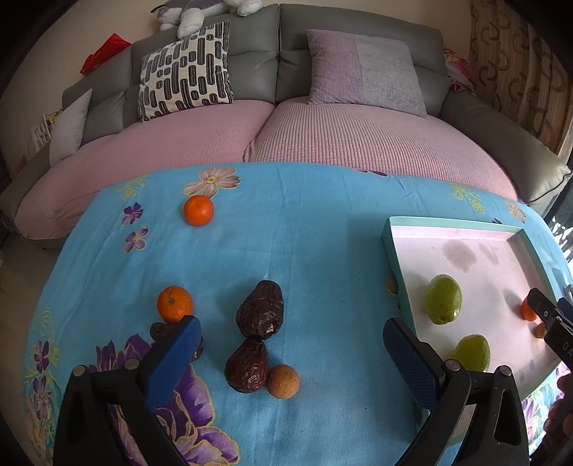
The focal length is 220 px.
What is the direct line distance between the shallow tray located at (388, 244) and pixel (182, 224), in mm? A rough figure will do.
Roughly 237 millimetres in a straight line.
Along the viewing direction, how far away is the small tan ball, in mm? A rough figure will do.
Close to 132 millimetres.
Give a pixel on a blue flowered cloth, and its distance along the optical axis in mm.
(323, 229), 239 millimetres
